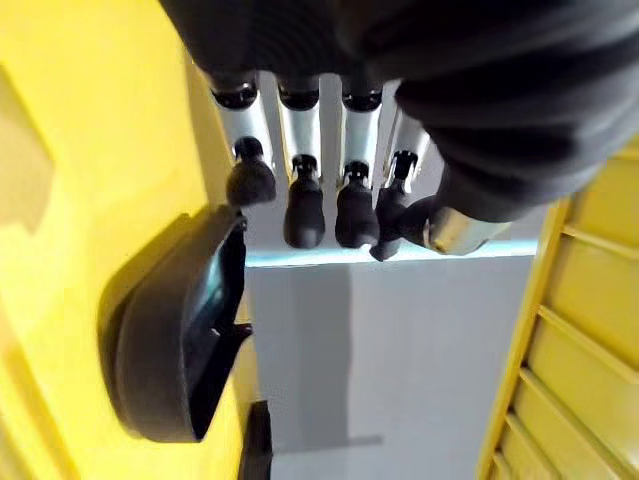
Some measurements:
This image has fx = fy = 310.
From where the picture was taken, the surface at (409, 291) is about 1018 mm away.
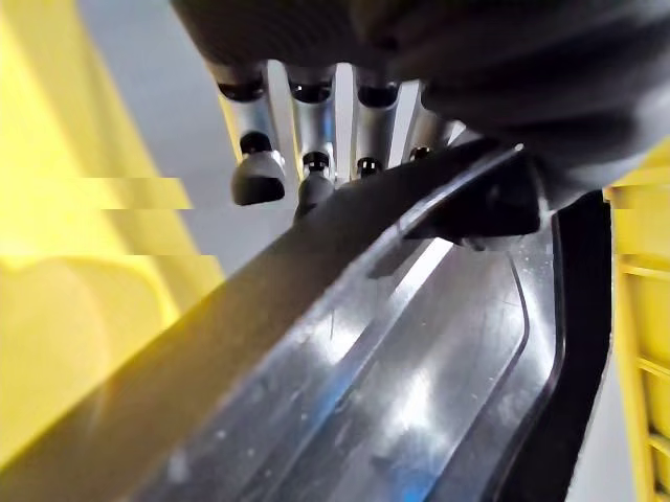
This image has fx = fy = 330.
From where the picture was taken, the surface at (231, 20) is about 67 mm away.
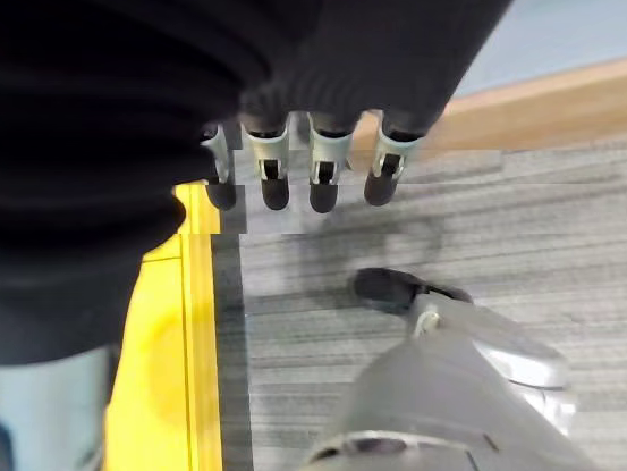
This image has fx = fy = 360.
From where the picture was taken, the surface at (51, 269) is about 58 mm away.
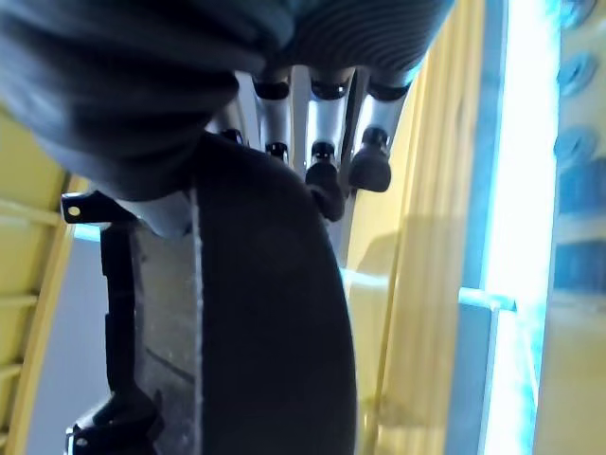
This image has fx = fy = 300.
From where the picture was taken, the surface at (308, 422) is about 78 mm away.
